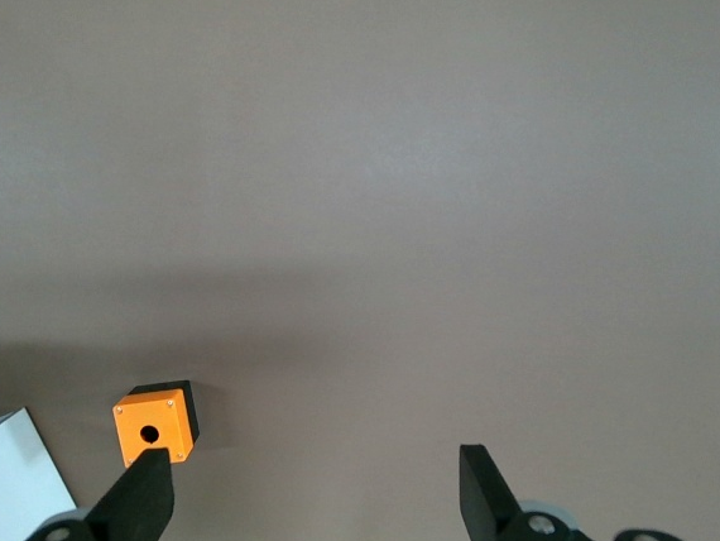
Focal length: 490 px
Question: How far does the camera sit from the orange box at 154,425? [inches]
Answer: about 21.7 inches

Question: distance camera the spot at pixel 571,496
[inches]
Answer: about 26.1 inches

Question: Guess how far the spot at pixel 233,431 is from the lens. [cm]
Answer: about 62.5 centimeters

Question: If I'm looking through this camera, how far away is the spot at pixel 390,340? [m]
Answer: about 0.618 meters

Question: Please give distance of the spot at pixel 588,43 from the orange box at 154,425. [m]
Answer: about 0.671 meters

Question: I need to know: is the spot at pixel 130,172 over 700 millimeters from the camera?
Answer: no

